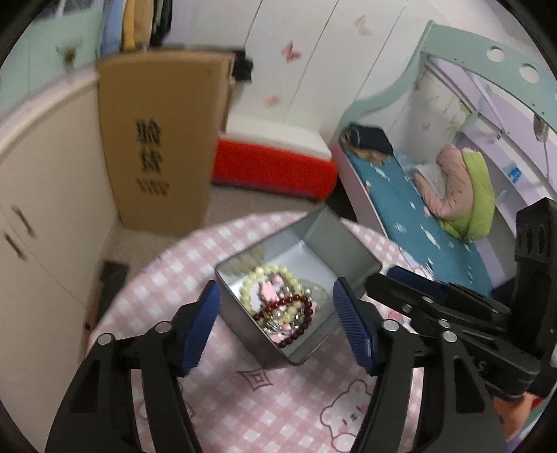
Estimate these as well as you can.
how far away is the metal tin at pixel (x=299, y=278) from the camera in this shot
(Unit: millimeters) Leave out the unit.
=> 249
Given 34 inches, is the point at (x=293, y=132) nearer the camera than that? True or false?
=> False
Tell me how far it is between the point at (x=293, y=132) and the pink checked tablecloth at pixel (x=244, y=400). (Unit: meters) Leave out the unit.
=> 1.394
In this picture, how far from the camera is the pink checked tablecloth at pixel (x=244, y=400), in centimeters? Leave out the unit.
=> 14.8
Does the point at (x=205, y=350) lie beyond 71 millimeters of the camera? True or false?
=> True
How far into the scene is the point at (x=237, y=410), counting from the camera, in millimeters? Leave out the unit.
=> 141
